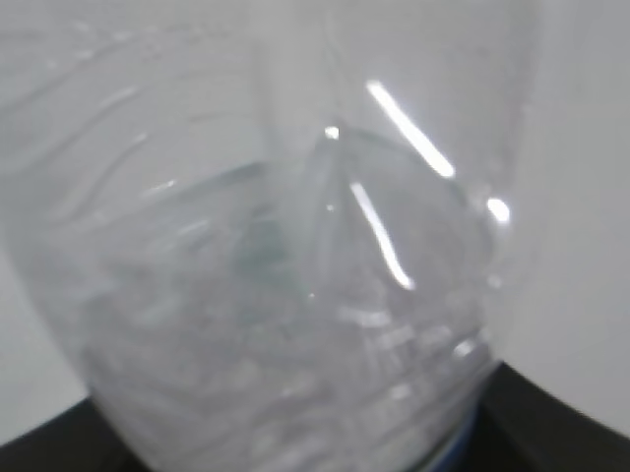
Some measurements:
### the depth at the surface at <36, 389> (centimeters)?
28.8 centimeters

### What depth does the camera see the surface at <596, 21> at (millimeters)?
313 millimeters

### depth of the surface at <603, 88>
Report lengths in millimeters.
296 millimeters

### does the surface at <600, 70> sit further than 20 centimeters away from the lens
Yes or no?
yes

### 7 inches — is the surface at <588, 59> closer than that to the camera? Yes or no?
no

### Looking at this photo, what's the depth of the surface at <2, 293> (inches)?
10.9 inches

